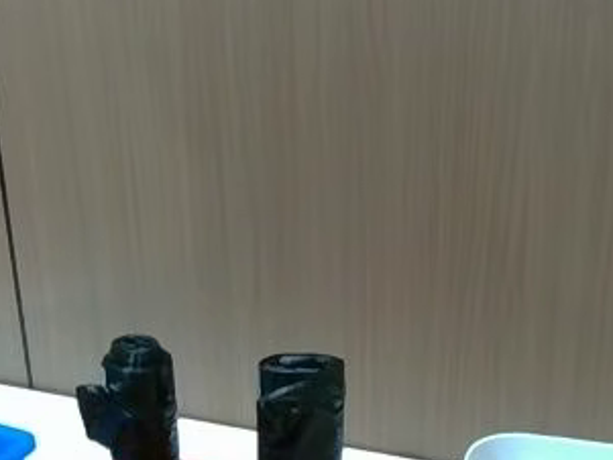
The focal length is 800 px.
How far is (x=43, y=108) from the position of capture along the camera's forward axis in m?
0.676

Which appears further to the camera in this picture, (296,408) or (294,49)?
(294,49)

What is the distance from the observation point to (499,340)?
0.583 metres

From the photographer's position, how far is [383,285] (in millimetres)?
606

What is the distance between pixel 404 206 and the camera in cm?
58.3

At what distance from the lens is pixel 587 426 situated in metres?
0.575

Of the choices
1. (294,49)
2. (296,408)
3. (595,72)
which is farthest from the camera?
(294,49)

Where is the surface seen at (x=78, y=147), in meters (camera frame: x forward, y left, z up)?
(0.674, 0.186, 0.067)

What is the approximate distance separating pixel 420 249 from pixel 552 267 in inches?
3.78

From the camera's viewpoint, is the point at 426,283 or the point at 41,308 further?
the point at 41,308

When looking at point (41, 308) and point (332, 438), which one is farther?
point (41, 308)

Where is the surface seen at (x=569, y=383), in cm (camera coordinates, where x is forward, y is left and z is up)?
(57.2, -19.3, -11.3)

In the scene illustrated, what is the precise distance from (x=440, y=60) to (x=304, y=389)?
258 mm

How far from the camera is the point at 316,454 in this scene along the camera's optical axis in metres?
0.415

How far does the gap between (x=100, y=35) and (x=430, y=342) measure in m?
0.349

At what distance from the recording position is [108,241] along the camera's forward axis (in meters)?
0.687

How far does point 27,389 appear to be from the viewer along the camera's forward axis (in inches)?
29.93

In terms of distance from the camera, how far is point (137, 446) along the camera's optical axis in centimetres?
45.2

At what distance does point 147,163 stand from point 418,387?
279 mm

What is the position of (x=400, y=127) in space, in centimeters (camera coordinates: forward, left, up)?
(56.9, -6.7, 7.2)

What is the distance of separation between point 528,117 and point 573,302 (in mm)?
135

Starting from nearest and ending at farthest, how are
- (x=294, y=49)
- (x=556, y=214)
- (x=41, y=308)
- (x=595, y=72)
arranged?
(x=595, y=72)
(x=556, y=214)
(x=294, y=49)
(x=41, y=308)

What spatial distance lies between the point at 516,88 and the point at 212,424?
382 mm
